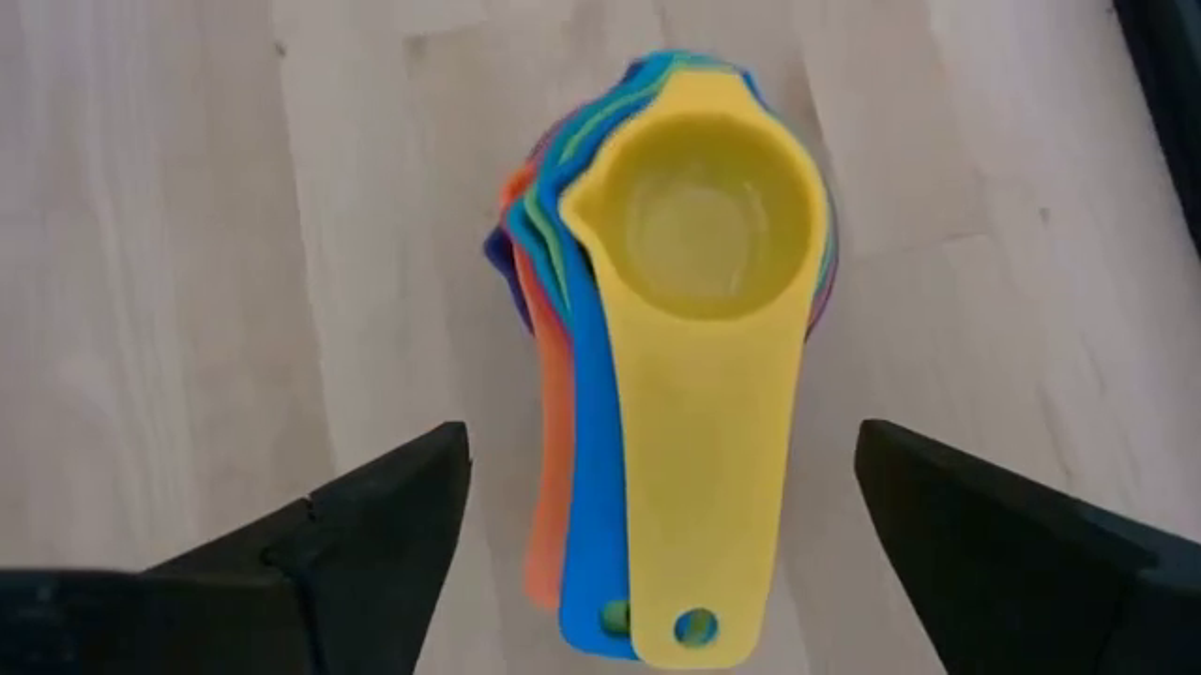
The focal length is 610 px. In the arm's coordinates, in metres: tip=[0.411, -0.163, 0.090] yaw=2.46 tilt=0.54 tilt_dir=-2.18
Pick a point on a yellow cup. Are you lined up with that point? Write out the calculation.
Yellow cup: at (704, 338)
Spot straight below the gripper: (655, 442)
Offset right in the picture ≈ 0.010 m
Offset up in the picture ≈ 0.021 m
Picture right, in the arm's axes = (cos(yaw), sin(yaw)) = (cos(2.46), sin(2.46)) = (-0.777, 0.630)
Picture up, in the arm's axes = (-sin(yaw), cos(yaw)) = (-0.630, -0.777)
Move = offset right × picture right + offset up × picture up = 0.010 × (-0.777, 0.630) + 0.021 × (-0.630, -0.777) = (-0.021, -0.010) m
New position = tip + move = (0.411, -0.163) + (-0.021, -0.010) = (0.390, -0.173) m
Length of the move = √((-0.021)² + (-0.010)²) = 0.023 m
Lined up (within 0.02 m)? 0.023 ≥ 0.02, so no
